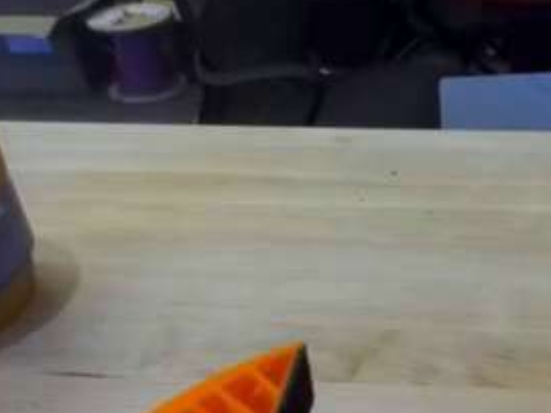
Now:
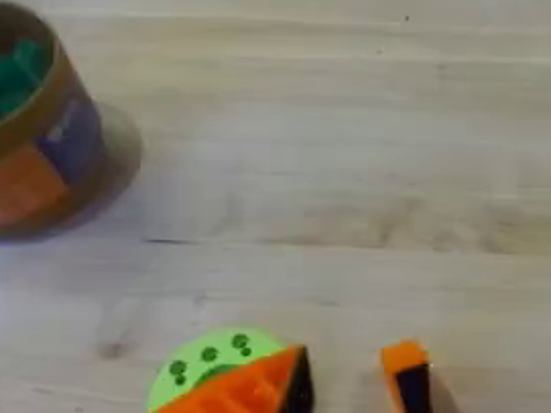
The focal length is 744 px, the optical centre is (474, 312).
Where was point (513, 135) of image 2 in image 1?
[508, 271]
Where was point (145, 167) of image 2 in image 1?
[75, 302]
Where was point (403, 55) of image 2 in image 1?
[387, 203]
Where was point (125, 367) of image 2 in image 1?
out of view
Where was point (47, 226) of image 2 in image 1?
out of view
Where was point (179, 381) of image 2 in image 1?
out of view
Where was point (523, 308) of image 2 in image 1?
out of view
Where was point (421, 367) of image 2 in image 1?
out of view
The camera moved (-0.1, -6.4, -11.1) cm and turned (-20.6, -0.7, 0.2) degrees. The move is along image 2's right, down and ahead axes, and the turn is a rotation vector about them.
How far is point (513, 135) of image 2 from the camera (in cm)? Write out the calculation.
In image 1: (508, 271)
Lens distortion: small
Corrected for the turn = (508, 271) rotated by (20.6, 0.7, -0.2) degrees = (520, -16)
Parallax in y = -16 - 135 = -151 px
Pixels from centre = -16 - 312 = -328 px
Depth = (focal length * move down - pixels from centre * move ahead) / parallax = (744 * (-6.4) - (-328) * (-11.1)) / (-151) = (-4761.6 - 3640.8) / (-151) = -8402.4 / (-151) = 55.6 cm
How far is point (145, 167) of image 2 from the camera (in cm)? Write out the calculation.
In image 1: (75, 302)
Lens distortion: small
Corrected for the turn = (75, 302) rotated by (20.6, 0.7, -0.2) degrees = (58, 23)
Parallax in y = 23 - 167 = -144 px
Pixels from centre = 23 - 312 = -289 px
Depth = (focal length * move down - pixels from centre * move ahead) / parallax = (744 * (-6.4) - (-289) * (-11.1)) / (-144) = (-4761.6 - 3207.9) / (-144) = -7969.5 / (-144) = 55.3 cm
